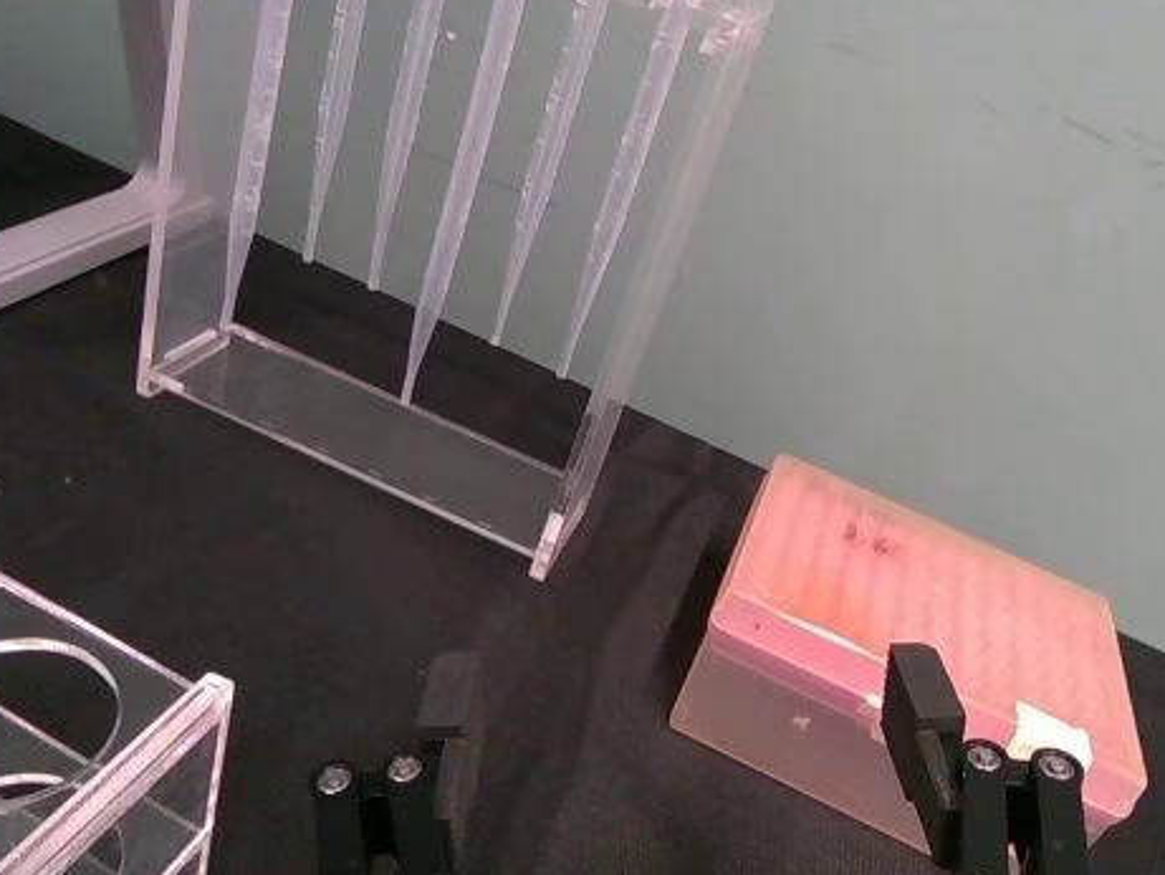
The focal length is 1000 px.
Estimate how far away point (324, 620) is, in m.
0.290
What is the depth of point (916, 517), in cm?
32.1
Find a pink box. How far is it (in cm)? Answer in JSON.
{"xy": [840, 575], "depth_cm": 28.7}
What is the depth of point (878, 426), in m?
0.728
